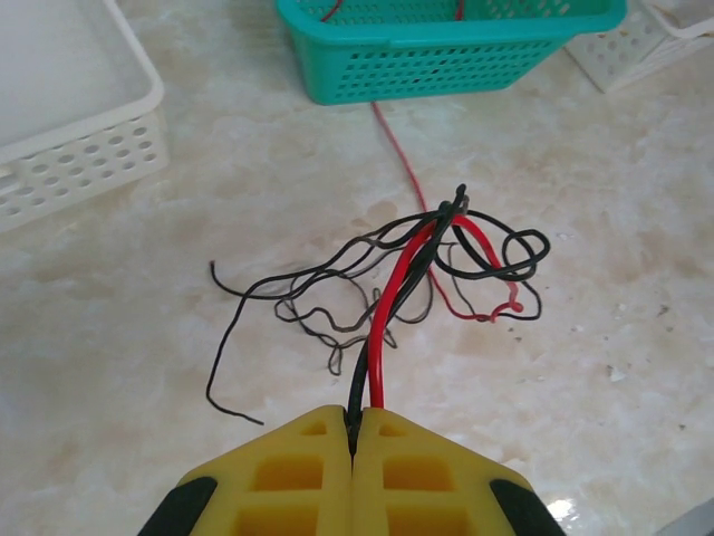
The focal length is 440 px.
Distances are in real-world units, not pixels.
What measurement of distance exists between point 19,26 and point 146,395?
0.30 m

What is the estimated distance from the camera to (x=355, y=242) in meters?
0.33

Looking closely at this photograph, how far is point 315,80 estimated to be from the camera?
33.2 cm

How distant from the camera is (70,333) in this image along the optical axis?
27.4 cm

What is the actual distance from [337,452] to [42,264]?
0.29 meters

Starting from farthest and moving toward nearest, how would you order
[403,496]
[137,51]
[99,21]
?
[99,21], [137,51], [403,496]

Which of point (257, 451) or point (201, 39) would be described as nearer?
point (257, 451)

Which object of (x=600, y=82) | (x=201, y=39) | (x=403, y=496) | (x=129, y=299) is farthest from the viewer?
(x=600, y=82)

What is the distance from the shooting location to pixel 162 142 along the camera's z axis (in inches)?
11.53

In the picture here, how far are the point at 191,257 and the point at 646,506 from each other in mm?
359

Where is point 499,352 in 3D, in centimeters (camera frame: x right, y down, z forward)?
(11.0, 5.9, 32.1)

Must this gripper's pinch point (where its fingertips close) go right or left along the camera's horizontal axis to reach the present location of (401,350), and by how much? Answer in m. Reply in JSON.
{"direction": "right", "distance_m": 0.035}

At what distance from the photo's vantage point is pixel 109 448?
0.26 m

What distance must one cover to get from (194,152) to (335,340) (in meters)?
0.18

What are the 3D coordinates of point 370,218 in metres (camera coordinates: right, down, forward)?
(0.017, -0.041, 0.340)

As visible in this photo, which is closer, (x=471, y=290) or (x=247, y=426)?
(x=247, y=426)

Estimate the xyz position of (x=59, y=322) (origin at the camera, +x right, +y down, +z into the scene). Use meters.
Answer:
(-0.183, 0.032, 0.275)

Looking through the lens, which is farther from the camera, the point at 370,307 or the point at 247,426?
the point at 370,307

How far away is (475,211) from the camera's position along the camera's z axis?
35.8 cm

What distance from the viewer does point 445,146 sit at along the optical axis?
37.8 centimetres

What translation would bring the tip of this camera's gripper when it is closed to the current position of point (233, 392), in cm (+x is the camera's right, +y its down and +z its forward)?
(-7.5, 4.3, 18.5)

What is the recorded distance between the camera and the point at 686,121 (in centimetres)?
44.5

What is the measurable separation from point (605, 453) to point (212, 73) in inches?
16.50

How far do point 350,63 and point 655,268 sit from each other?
30.6cm

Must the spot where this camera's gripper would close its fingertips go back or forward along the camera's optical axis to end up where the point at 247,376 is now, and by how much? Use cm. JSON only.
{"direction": "forward", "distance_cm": 19.0}

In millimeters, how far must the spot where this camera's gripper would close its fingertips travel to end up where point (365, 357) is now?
16

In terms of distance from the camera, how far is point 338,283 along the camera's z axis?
317mm
